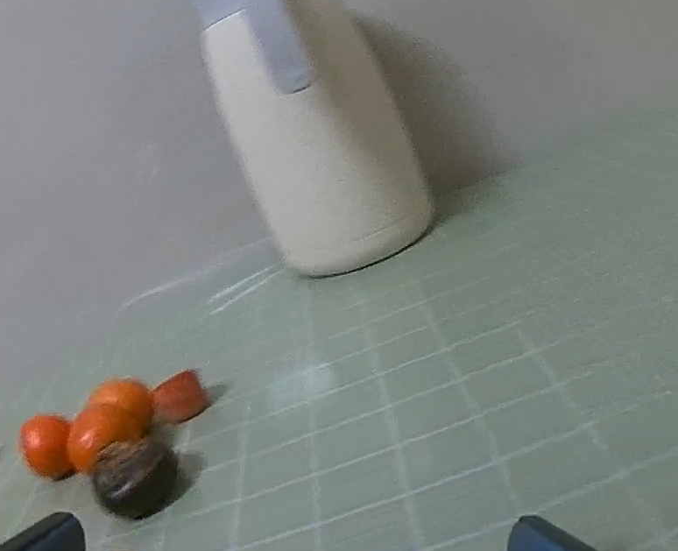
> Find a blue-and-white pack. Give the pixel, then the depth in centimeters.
Can't see any blue-and-white pack
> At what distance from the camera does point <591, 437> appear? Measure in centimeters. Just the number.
22.3
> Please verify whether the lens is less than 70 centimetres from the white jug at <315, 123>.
Yes
